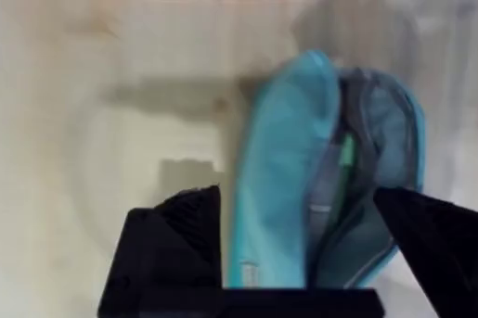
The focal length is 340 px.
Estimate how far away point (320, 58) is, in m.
0.22
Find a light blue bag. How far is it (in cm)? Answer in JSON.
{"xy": [322, 235], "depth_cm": 27.2}
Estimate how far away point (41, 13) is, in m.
0.28
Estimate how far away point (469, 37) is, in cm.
29.1
